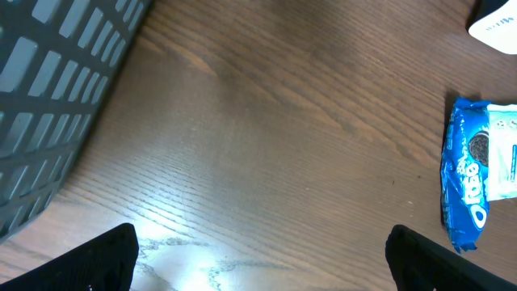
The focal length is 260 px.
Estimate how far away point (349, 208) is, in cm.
33.2
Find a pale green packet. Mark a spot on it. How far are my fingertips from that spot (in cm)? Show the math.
Where the fingertips would meet: at (257, 239), depth ~ 9.5 cm
Pale green packet: at (502, 113), depth ~ 34.3 cm
Forward = object depth - fingertip depth = 34.3 - 9.5 = 24.8 cm
Right of the fingertips ~ 32.0 cm
Down from the fingertips ~ -7.7 cm
Straight-line distance = sqrt(forward**2 + right**2 + down**2) = sqrt(24.8**2 + 32.0**2 + (-7.7)**2) = 41.2 cm
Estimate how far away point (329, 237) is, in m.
0.329
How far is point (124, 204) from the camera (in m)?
0.279
